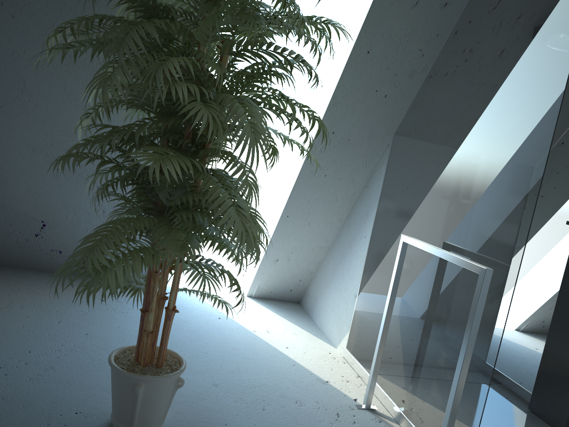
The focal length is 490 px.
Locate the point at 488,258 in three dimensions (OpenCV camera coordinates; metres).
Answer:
(0.78, 0.17, 1.90)

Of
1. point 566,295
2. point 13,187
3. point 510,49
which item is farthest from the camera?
point 13,187

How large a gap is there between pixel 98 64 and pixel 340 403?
203 cm

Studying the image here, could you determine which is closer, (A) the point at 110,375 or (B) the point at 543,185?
(A) the point at 110,375

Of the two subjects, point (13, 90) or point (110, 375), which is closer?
point (110, 375)

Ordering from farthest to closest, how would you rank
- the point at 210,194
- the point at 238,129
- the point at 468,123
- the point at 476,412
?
the point at 468,123, the point at 476,412, the point at 210,194, the point at 238,129

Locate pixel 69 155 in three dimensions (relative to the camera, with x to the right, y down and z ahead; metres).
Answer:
(-0.71, -0.19, 1.62)

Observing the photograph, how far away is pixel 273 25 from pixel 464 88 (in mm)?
988

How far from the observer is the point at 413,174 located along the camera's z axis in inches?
101

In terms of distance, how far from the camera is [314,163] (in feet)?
9.74

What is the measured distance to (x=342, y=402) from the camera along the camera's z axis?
239cm

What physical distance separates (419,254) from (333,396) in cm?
82

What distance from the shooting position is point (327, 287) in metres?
3.44

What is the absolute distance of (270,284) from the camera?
378 centimetres

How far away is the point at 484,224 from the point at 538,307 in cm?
129

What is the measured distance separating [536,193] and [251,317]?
2.15 m

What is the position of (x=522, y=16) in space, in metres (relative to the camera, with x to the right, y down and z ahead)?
(0.94, -0.78, 1.94)

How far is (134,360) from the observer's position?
6.02 feet

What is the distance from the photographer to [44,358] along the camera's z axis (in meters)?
2.23

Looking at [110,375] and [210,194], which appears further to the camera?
[110,375]

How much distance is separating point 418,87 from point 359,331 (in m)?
1.40

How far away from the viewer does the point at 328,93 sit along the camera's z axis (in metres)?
2.72

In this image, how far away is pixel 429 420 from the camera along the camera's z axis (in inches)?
81.9
